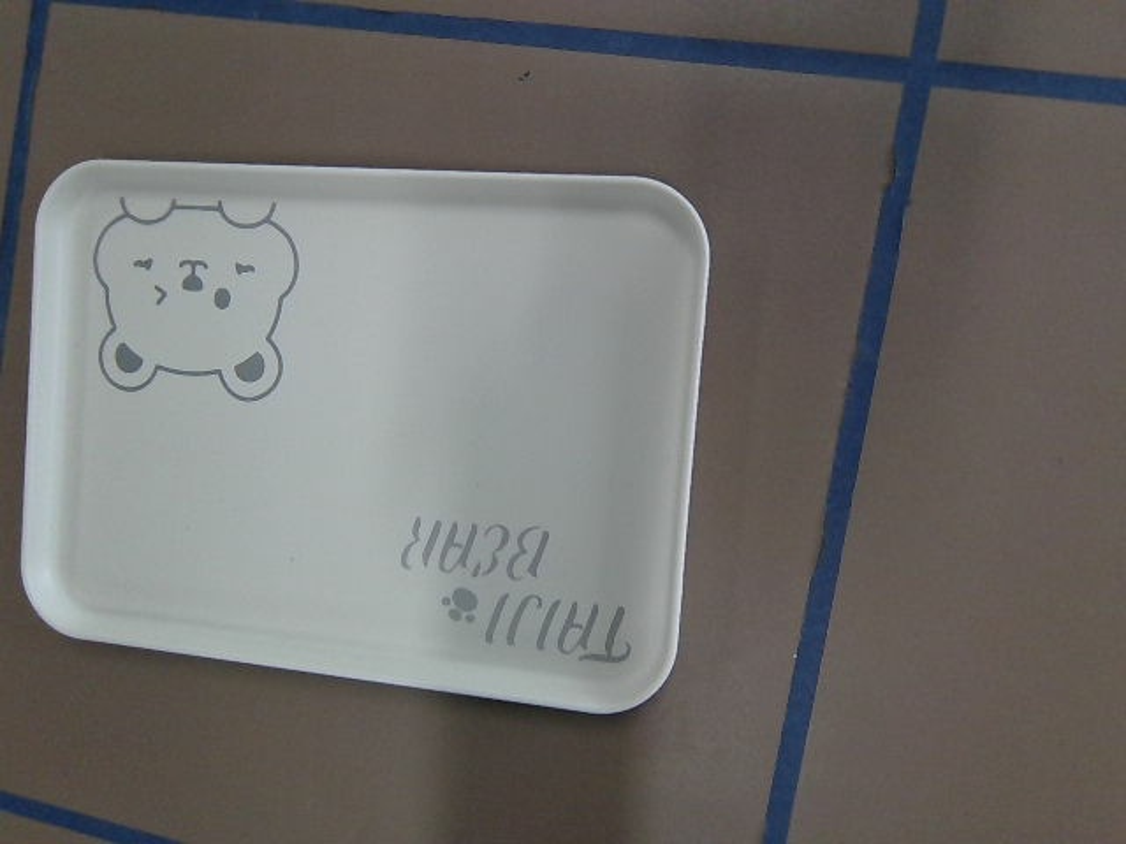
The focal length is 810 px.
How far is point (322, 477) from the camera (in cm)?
36.8
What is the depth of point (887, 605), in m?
0.331
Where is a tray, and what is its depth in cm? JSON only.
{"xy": [361, 421], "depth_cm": 36.4}
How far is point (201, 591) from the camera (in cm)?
38.0
